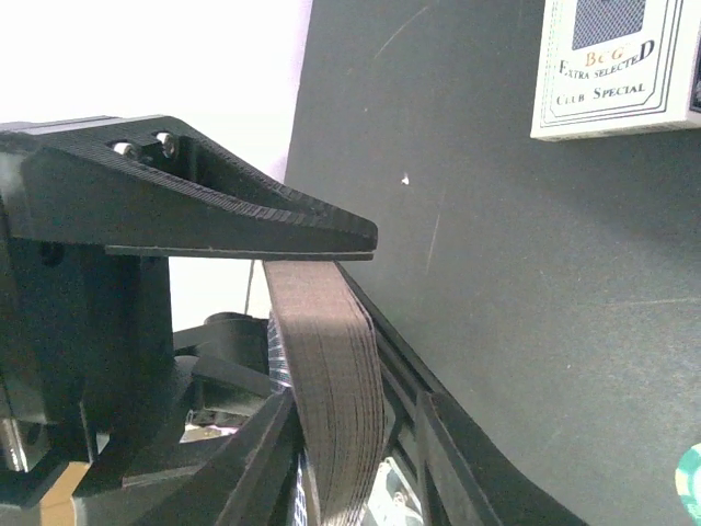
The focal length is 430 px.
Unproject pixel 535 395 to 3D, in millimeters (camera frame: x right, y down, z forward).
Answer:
(102, 70, 230)

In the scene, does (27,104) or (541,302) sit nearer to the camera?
(541,302)

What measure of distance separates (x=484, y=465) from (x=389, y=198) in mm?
298

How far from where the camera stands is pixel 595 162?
0.196 m

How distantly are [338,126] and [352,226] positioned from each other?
0.333 meters

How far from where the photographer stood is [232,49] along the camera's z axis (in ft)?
1.694

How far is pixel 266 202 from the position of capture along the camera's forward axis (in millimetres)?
122

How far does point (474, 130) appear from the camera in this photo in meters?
0.262

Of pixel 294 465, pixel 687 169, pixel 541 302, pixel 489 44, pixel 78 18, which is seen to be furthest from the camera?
pixel 78 18

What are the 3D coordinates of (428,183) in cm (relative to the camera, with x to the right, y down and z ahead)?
(5.8, -5.7, 30.2)

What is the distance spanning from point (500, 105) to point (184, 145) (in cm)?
18.9

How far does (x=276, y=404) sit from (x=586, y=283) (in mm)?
176

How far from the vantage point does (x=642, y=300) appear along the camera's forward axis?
7.11 inches

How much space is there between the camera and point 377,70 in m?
0.355

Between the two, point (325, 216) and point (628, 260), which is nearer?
point (325, 216)

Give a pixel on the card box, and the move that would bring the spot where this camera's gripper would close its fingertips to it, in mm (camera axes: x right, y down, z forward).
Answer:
(613, 66), offset (104, -112, 74)

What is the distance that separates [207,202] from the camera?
9.2 centimetres

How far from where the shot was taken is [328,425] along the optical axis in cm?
8.2
